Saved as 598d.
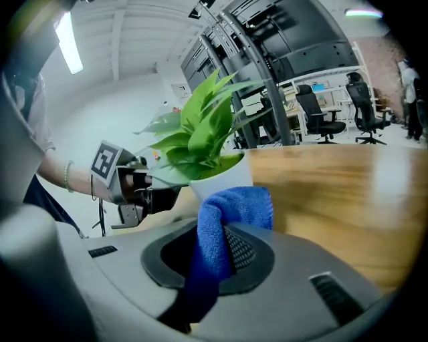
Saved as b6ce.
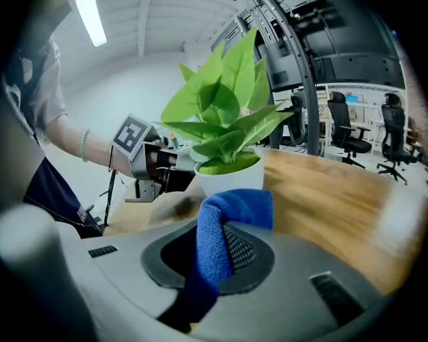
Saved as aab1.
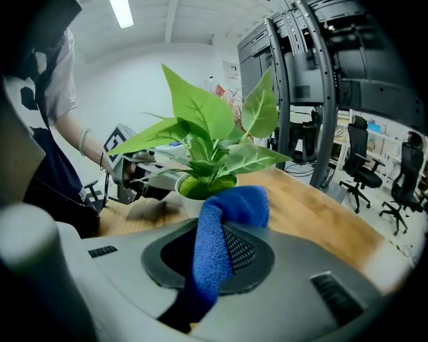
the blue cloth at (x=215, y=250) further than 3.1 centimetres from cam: yes
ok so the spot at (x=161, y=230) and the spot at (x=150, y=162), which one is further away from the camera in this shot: the spot at (x=150, y=162)
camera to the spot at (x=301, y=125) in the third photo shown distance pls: 93.9 centimetres
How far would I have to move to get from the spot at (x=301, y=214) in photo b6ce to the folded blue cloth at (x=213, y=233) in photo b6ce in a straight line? 13.0 centimetres
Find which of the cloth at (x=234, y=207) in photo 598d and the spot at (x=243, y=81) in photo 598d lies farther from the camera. the spot at (x=243, y=81) in photo 598d
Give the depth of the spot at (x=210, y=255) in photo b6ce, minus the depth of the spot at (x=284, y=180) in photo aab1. -19.1 centimetres
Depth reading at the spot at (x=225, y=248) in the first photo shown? 7.5 centimetres
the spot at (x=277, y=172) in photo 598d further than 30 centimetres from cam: no
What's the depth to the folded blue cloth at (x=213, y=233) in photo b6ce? 7.9 centimetres
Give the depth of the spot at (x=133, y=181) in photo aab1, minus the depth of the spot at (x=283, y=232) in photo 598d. 7.0 centimetres
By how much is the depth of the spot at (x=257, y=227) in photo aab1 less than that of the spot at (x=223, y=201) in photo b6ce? 2.2 centimetres
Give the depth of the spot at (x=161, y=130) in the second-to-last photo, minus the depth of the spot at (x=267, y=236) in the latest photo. 80.3 centimetres
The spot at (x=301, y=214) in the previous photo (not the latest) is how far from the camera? 11.0 centimetres
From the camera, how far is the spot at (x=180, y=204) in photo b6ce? 21.7 centimetres
